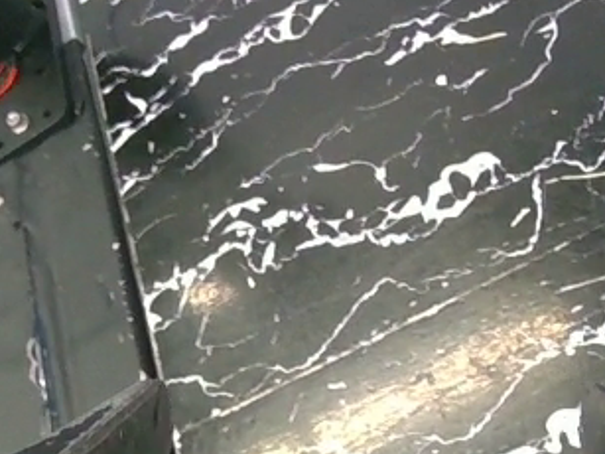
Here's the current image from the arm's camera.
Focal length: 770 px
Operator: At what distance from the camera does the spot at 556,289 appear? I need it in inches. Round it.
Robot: 13 in.
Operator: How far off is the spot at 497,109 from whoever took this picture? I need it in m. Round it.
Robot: 0.38 m.
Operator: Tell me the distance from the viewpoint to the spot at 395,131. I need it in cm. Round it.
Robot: 40 cm.
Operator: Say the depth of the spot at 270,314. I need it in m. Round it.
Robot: 0.39 m.
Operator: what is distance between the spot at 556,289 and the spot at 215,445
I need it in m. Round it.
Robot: 0.18 m.
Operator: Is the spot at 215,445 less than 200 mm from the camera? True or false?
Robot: False.
